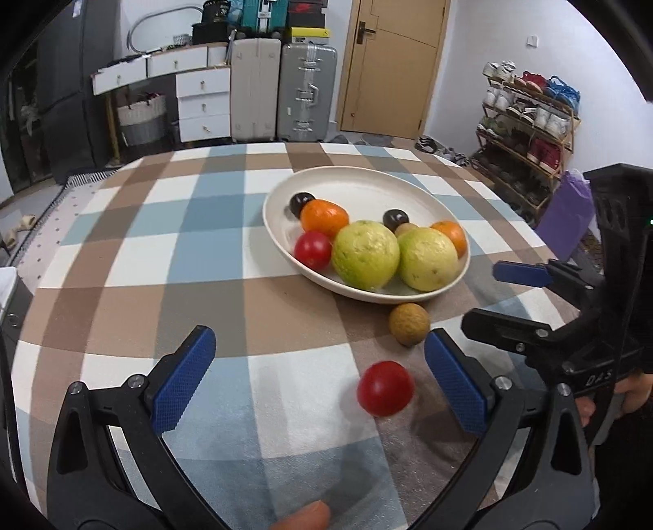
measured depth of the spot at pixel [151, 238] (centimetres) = 20.5
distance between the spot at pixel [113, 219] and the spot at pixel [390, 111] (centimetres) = 232.6
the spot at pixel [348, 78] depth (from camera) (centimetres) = 166.5
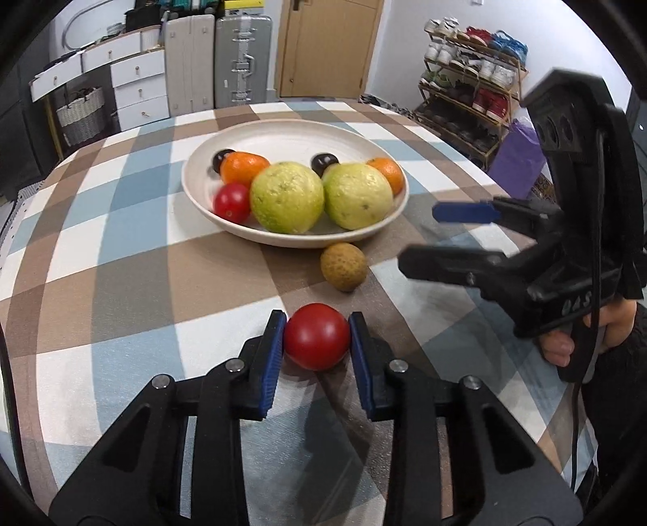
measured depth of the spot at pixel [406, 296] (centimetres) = 15.9
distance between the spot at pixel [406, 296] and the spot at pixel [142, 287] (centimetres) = 17.6
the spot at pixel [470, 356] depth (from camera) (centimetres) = 13.3
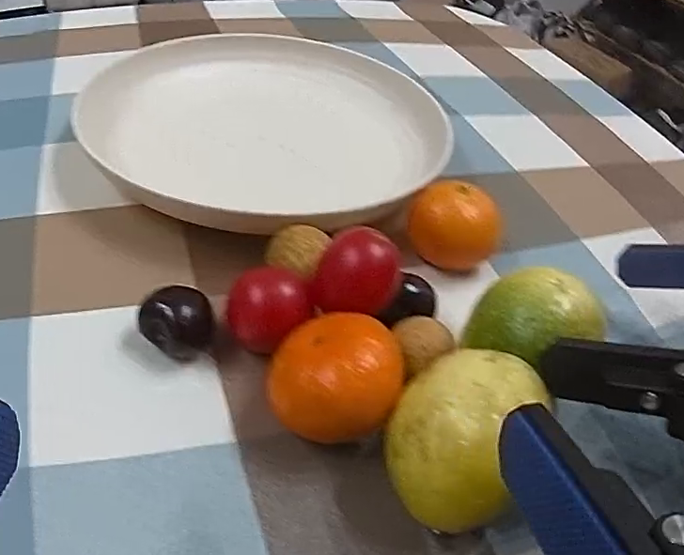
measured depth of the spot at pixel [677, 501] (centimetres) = 18.0
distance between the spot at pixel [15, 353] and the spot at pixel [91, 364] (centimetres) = 3.0
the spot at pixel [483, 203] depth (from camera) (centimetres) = 24.0
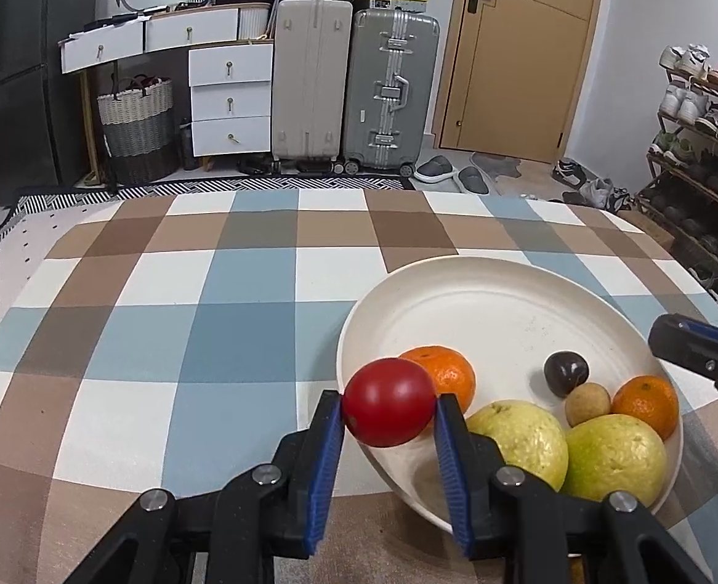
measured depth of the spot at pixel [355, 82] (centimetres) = 132.9
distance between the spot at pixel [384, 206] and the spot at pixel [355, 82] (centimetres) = 121.8
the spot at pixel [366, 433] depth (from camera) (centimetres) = 11.3
